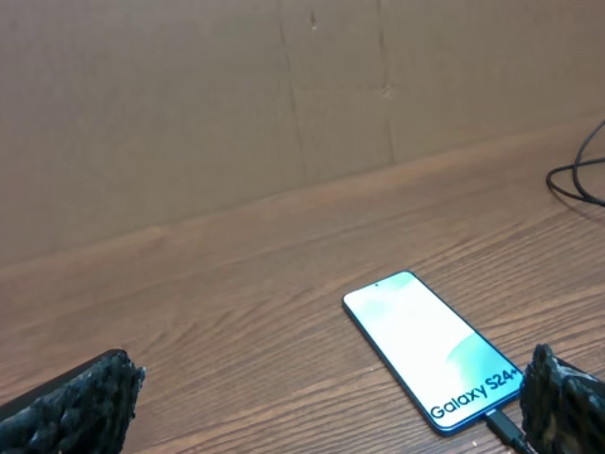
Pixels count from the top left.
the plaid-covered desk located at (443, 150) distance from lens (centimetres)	Not visible
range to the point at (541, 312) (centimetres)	32
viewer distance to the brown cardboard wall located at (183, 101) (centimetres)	56
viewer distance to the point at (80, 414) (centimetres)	8
